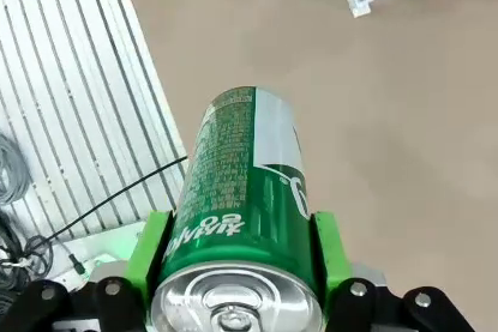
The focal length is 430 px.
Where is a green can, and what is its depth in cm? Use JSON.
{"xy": [235, 305], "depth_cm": 10.3}
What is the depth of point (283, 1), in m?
0.400
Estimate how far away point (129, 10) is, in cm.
55.5
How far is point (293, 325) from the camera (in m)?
0.105
